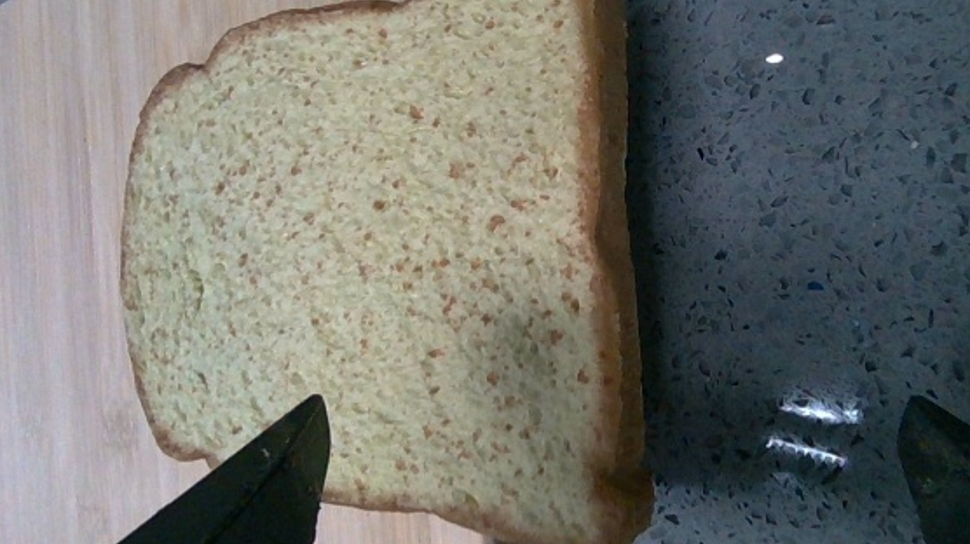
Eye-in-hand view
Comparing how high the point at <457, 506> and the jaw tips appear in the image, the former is lower.
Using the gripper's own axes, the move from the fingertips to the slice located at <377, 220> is 4 cm to the left, 1 cm up and 5 cm forward.
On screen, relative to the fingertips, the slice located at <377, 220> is higher.
